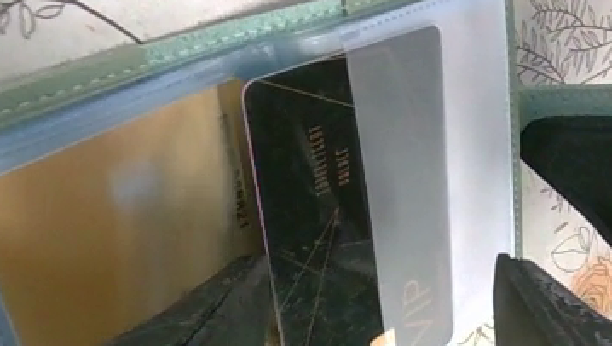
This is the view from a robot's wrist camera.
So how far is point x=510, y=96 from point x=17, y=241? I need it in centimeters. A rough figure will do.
13 centimeters
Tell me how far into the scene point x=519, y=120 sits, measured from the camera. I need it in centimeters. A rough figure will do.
20 centimeters
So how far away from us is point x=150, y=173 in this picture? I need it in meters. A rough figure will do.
0.13 meters
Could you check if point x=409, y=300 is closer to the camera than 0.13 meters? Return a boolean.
False
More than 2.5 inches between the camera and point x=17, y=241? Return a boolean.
True
